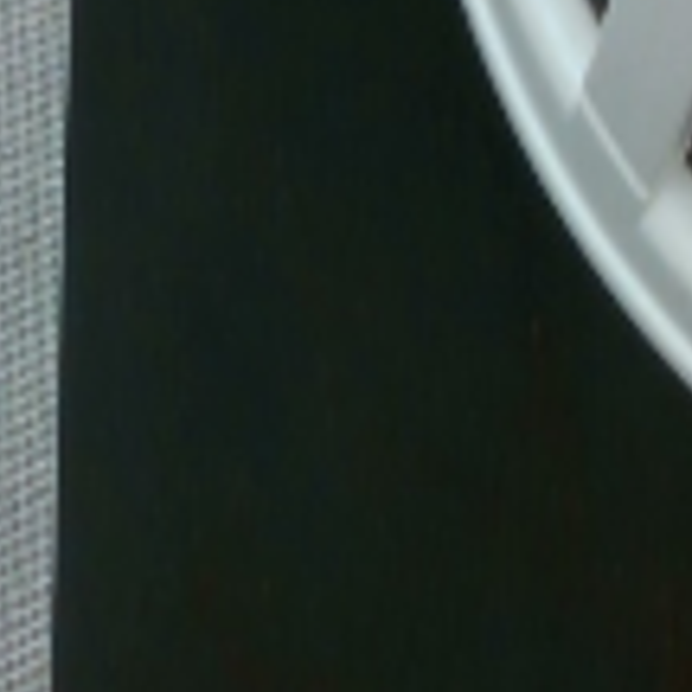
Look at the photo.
[request] Which has the larger distance to the camera, the spot at (650, 163) or the spot at (227, 22)? Return JSON.
[reply] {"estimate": "spot at (227, 22)"}
[request] How distant is the spot at (650, 163) from the spot at (419, 522)? (in inches) Return JSON.
[reply] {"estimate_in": 2.6}
[request] how far apart the spot at (438, 182) and the spot at (227, 22)
(in inches) Return JSON.
[reply] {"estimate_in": 2.0}
